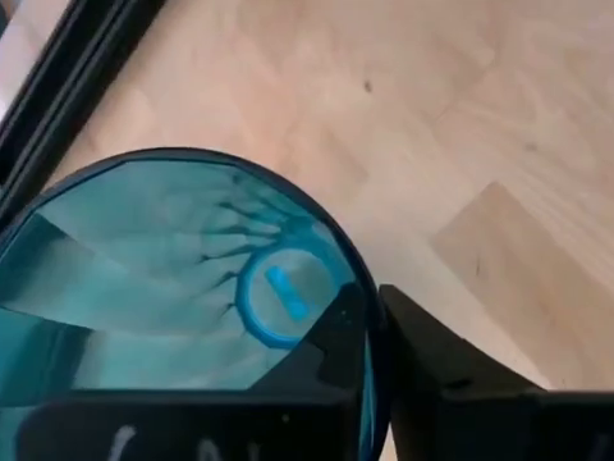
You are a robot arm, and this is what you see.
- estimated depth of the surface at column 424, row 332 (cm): 7.4
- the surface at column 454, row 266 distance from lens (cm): 21.4
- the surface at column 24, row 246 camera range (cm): 12.7
